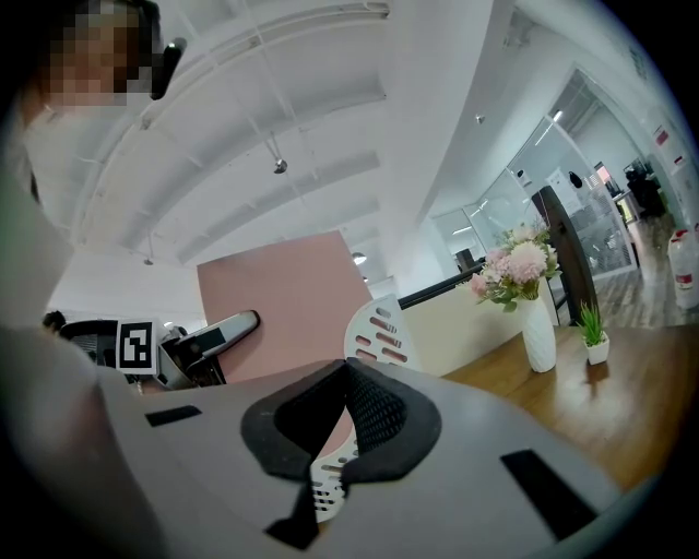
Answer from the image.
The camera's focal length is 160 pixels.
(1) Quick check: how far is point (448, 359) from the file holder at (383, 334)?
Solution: around 41.3 cm
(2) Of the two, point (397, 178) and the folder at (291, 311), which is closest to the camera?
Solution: the folder at (291, 311)
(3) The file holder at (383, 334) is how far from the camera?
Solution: around 22.7 cm
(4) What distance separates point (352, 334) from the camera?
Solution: around 21.5 cm
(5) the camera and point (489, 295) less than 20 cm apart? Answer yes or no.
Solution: no
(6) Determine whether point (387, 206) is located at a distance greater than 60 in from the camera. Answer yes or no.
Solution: yes
